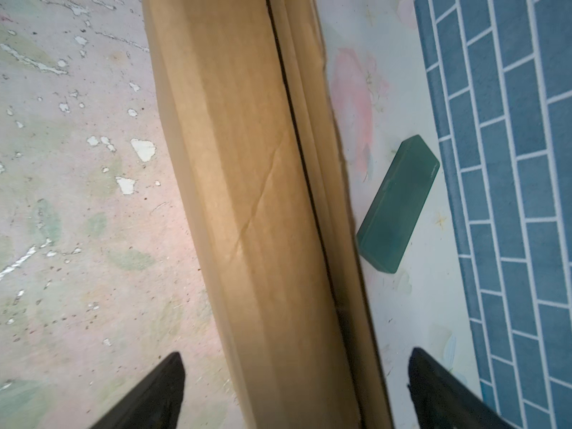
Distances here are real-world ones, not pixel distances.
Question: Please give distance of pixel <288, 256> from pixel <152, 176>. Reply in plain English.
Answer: About 7.5 in, straight-line.

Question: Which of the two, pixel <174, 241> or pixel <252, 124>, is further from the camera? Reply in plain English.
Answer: Pixel <174, 241> is the farther one.

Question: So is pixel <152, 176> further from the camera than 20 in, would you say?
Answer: No

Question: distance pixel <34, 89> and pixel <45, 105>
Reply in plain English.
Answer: roughly 0.5 in

